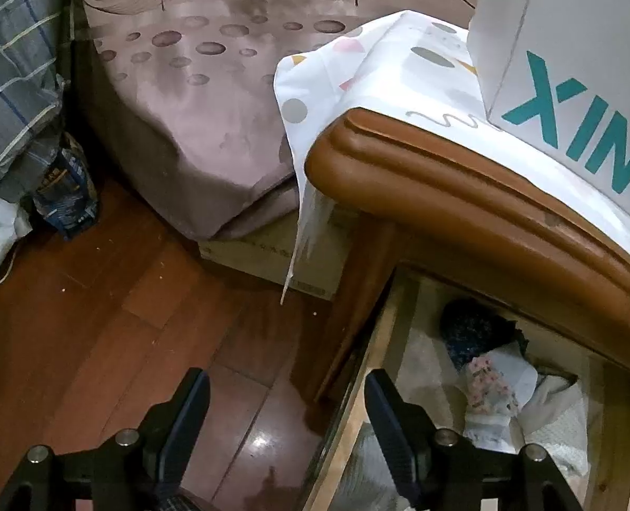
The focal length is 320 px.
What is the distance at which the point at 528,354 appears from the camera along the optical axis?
301mm

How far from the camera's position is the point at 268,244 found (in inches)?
21.17

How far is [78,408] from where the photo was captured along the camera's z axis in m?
0.425

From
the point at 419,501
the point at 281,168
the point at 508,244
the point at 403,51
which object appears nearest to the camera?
the point at 419,501

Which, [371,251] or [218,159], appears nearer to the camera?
[371,251]

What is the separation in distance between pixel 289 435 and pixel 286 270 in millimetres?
287

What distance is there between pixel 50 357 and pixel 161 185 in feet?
1.394

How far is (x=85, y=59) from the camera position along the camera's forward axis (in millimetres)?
502

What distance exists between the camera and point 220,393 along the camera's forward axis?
492 millimetres

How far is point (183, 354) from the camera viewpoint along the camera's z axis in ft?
1.717

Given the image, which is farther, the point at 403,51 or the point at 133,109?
the point at 133,109

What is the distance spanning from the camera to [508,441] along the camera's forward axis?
24.4 centimetres

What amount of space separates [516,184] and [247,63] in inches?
17.44

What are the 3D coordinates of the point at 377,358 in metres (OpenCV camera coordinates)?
(0.045, 0.072, 0.219)

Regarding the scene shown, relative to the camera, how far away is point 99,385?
1.512 feet

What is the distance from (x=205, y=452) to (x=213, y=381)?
0.409ft

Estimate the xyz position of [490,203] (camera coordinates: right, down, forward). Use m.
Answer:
(0.062, -0.019, 0.102)

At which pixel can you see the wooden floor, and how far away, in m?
(80, 318), 0.532 m

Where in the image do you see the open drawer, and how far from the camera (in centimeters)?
(344, 454), 17.7 centimeters
